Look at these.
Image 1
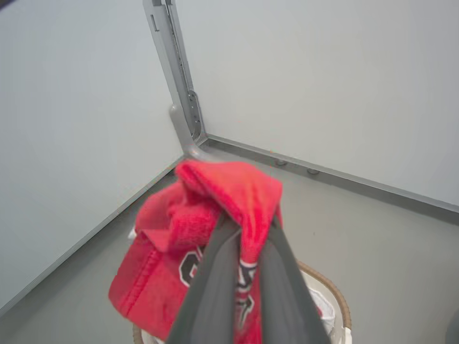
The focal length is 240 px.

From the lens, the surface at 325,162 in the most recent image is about 63.2 cm away.
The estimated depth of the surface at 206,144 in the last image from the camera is 90.6 cm.
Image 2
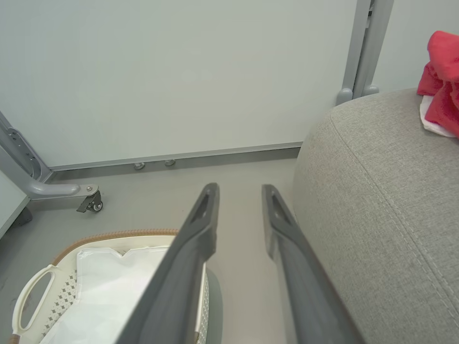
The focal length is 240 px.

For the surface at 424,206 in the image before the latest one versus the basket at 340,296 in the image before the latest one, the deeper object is the surface at 424,206 in the image before the latest one.
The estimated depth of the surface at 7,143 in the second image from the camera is 66.7 cm.
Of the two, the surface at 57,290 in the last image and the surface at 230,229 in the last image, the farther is the surface at 230,229 in the last image.
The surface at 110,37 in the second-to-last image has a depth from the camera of 47.7 cm.
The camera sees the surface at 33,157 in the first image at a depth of 43.7 cm.
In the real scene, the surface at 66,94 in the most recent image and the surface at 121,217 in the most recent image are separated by 36.0 cm, point to point.
